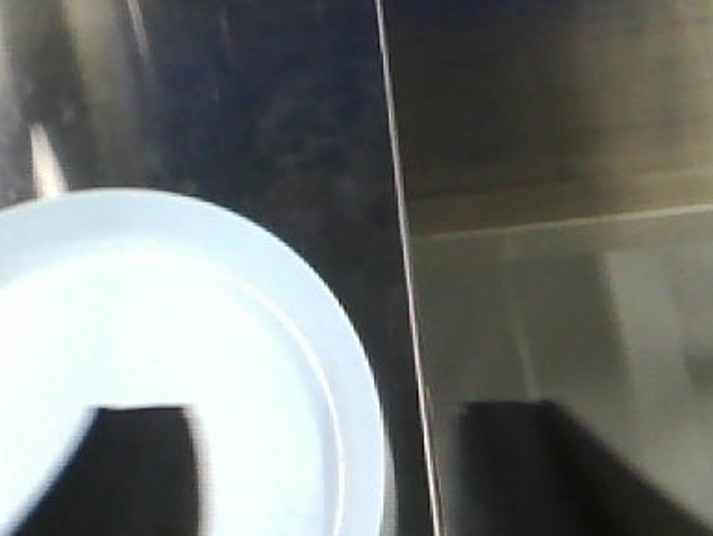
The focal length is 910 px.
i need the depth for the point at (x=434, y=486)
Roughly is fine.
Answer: 264 mm
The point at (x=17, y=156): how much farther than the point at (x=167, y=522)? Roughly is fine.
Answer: 240 mm
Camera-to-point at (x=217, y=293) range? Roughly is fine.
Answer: 290 mm
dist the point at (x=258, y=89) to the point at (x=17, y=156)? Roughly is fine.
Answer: 93 mm
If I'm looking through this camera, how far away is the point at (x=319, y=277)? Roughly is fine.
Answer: 272 mm
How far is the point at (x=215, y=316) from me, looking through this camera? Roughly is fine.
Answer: 289 mm
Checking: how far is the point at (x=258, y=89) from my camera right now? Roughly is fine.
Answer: 337 mm
